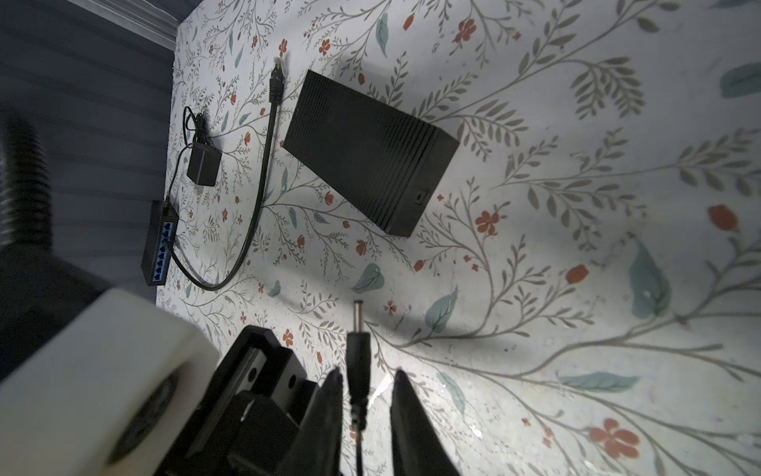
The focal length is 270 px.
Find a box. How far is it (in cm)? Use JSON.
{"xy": [367, 148], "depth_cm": 18.1}
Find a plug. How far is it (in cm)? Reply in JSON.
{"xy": [358, 350], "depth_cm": 8.6}
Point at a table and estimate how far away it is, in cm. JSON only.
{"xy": [535, 268], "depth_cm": 14.0}
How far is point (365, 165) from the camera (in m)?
0.182
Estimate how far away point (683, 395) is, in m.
0.107
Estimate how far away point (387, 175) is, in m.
0.169
